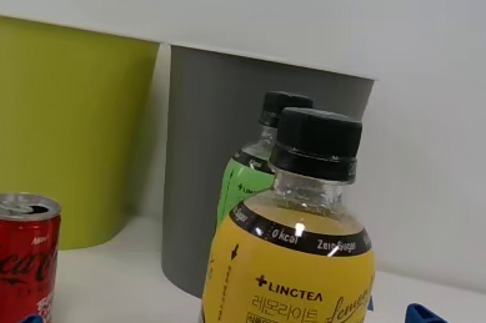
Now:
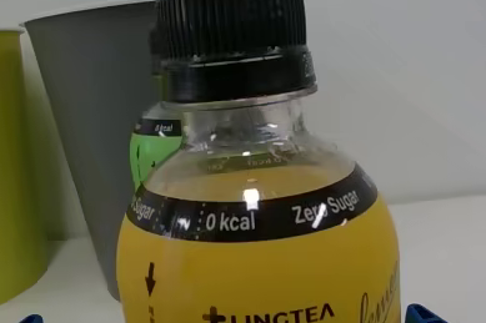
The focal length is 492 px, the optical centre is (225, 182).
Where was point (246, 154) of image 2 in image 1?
[304, 204]
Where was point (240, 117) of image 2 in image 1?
[307, 185]
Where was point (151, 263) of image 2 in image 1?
[237, 244]
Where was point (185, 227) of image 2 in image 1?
[261, 231]
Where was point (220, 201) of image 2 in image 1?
[283, 224]
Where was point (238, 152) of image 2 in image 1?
[300, 202]
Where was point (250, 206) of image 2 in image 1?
[297, 232]
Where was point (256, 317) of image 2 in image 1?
[282, 287]
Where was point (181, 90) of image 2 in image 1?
[281, 161]
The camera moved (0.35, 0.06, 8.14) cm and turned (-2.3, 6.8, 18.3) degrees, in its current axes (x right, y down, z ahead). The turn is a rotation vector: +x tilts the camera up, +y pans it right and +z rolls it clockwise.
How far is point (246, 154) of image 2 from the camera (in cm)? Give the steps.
Match in image 1: (304, 204)
Lens distortion: small
Corrected for the turn = (304, 204) rotated by (2.3, -6.8, -18.3) degrees = (246, 168)
Parallax in y = 168 − 154 = 14 px
Pixels from centre = 168 − 182 = -14 px
Depth = (focal length × move down − pixels from centre × move ahead) ÷ parallax = (492 × 0.06 − (-14) × 8.14) ÷ 14 = (29.52 − (-113.96)) ÷ 14 = 143.48 ÷ 14 = 10.2 cm
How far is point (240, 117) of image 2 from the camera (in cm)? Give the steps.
Match in image 1: (307, 185)
Lens distortion: small
Corrected for the turn = (307, 185) rotated by (2.3, -6.8, -18.3) degrees = (243, 149)
Parallax in y = 149 − 117 = 32 px
Pixels from centre = 149 − 182 = -33 px
Depth = (focal length × move down − pixels from centre × move ahead) ÷ parallax = (492 × 0.06 − (-33) × 8.14) ÷ 32 = (29.52 − (-268.62)) ÷ 32 = 298.14 ÷ 32 = 9.3 cm
